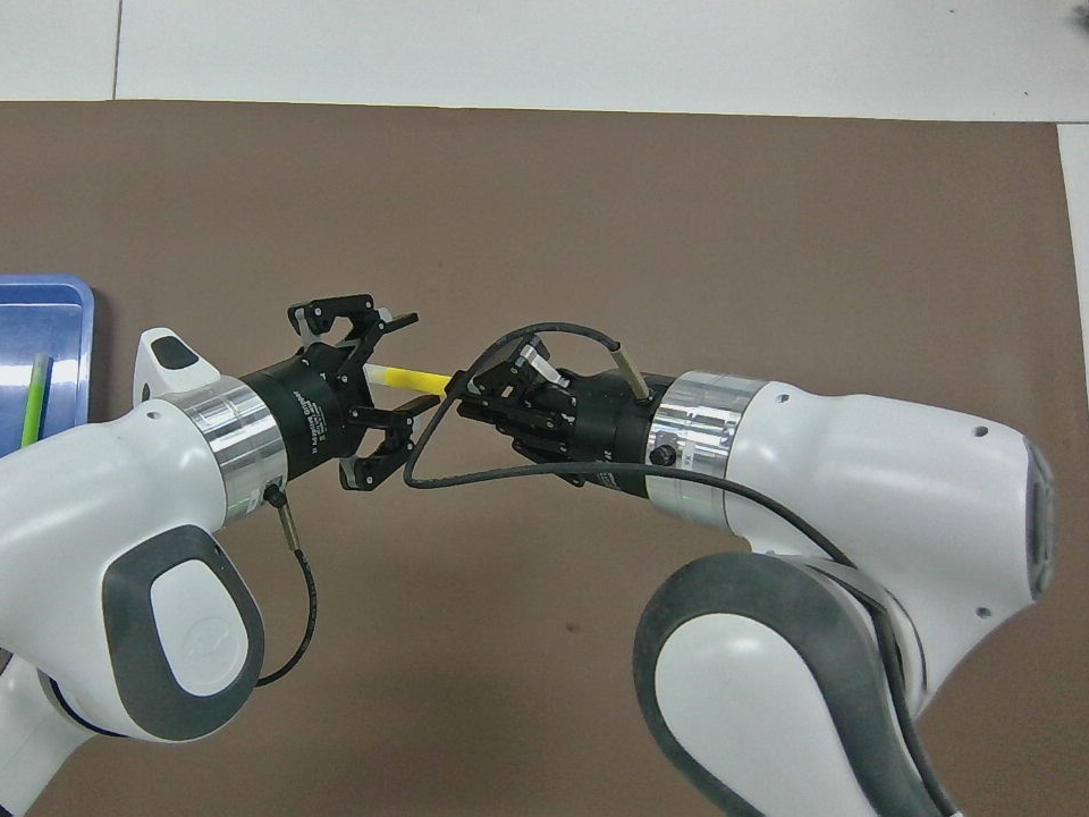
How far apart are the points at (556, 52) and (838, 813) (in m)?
0.876
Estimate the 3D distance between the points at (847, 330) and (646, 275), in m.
0.240
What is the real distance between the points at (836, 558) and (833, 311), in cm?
60.0
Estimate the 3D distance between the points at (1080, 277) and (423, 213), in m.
0.771
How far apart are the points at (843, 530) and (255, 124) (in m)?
0.799
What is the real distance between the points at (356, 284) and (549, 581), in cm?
40.1
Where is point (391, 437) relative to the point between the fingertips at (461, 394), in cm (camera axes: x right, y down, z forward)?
-5.3, 3.3, 1.2
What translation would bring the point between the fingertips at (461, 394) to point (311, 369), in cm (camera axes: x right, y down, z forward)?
-10.2, -1.5, -7.2
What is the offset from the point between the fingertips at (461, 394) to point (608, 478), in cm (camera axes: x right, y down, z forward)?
8.6, 5.3, -12.0
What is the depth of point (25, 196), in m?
0.908
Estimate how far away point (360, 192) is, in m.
0.924
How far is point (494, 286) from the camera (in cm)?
90.3
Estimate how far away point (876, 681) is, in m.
0.295
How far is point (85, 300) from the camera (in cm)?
87.4
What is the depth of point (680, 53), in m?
0.947
